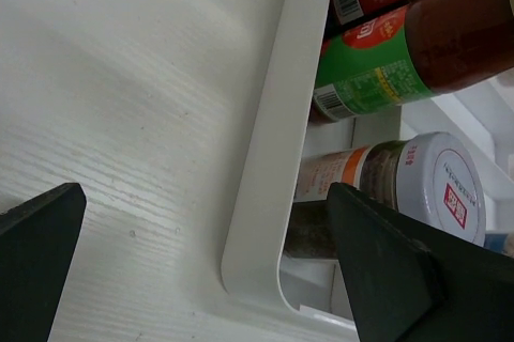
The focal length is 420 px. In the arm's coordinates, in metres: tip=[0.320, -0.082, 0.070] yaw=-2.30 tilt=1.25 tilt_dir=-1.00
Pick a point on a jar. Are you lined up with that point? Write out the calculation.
Jar: at (423, 176)
Going straight down, the gripper lands at: (128, 208)
Gap right in the picture ≈ 0.083 m
Gap up in the picture ≈ 0.010 m
Picture right, in the arm's axes = (cos(yaw), sin(yaw)) = (cos(-2.30), sin(-2.30)) = (-0.666, -0.746)
Picture up, in the arm's axes = (-sin(yaw), cos(yaw)) = (0.746, -0.666)
Move = gap right × picture right + gap up × picture up = 0.083 × (-0.666, -0.746) + 0.010 × (0.746, -0.666) = (-0.048, -0.069) m
Target = tip + move = (0.320, -0.082) + (-0.048, -0.069) = (0.272, -0.151) m
Distance to move = √((-0.048)² + (-0.069)²) = 0.084 m
Lined up (within 0.02 m)? 0.084 ≥ 0.02, so no
